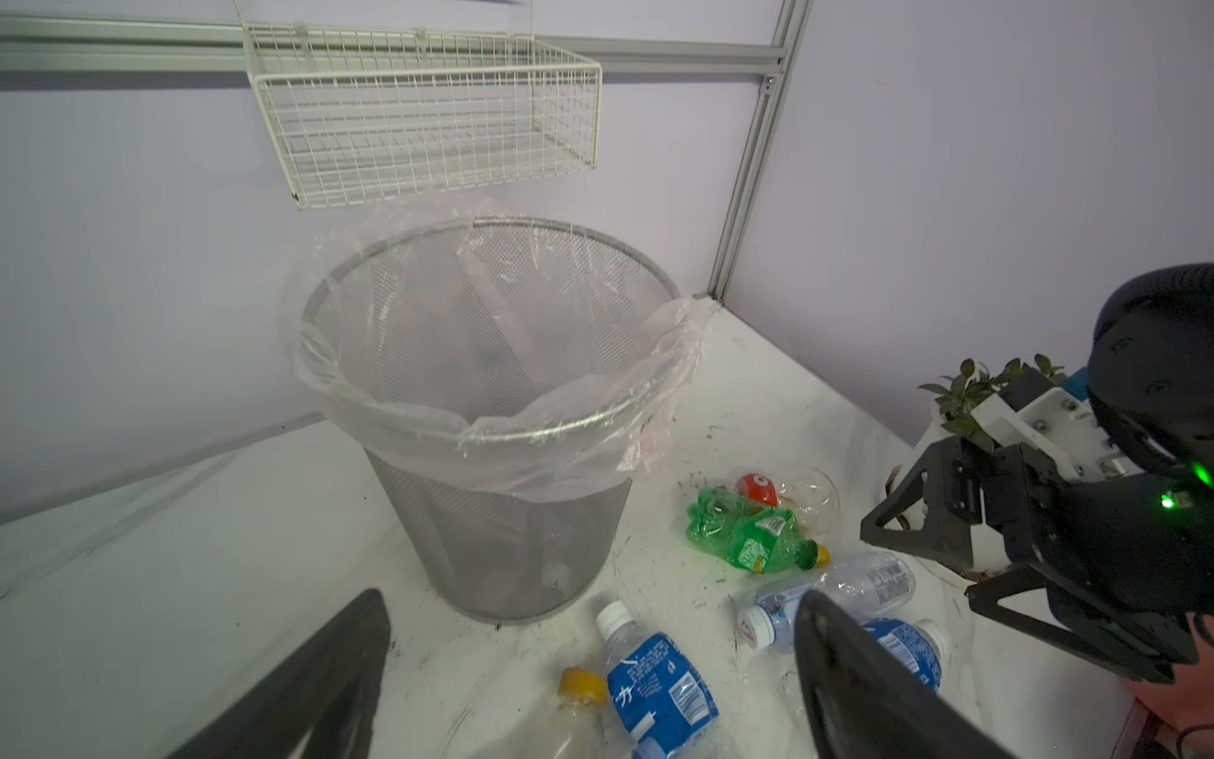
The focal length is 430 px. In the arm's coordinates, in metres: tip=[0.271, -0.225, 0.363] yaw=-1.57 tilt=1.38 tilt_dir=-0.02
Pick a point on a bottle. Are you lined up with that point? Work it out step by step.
Bottle: at (866, 583)
Where the gripper would land, going straight down: below the picture
Offset right in the picture ~ 0.296 m
Offset up in the picture ~ 0.165 m
Picture right, in the arm's axes = (cos(yaw), sin(yaw)) = (cos(-1.57), sin(-1.57)) = (0.001, -1.000)
Picture up, in the arm's axes = (-sin(yaw), cos(yaw)) = (1.000, 0.001)
Move = offset right * picture right + offset up * picture up = 0.296 * (0.001, -1.000) + 0.165 * (1.000, 0.001) = (0.165, -0.296) m
New position = tip + move = (0.271, -0.225) + (0.165, -0.296) = (0.436, -0.521) m
Distance to move = sqrt(0.165**2 + (-0.296)**2) = 0.339 m
Lined up (within 0.02 m)? 0.339 >= 0.02, so no
